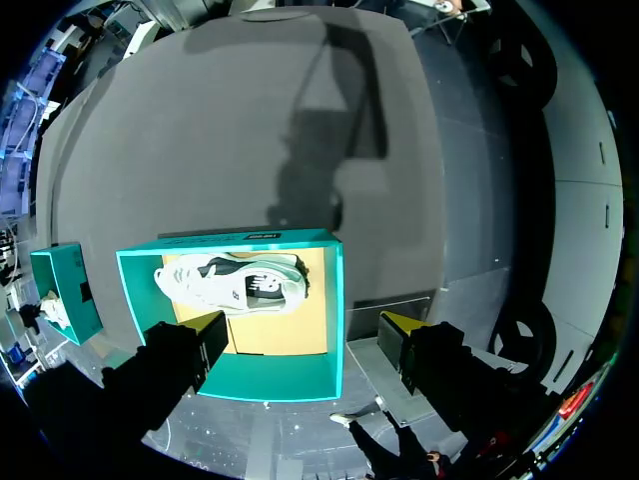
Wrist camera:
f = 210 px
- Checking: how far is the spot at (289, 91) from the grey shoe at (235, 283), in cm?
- The distance is about 37.8 cm.
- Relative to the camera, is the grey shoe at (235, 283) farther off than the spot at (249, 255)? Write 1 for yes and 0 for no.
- 0
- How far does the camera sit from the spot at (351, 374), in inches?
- 18.2 in.
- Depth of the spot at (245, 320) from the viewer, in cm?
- It's roughly 41.5 cm from the lens.
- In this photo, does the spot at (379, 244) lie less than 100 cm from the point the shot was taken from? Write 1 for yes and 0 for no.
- 1
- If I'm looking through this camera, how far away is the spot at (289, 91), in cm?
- Looks like 35.5 cm.
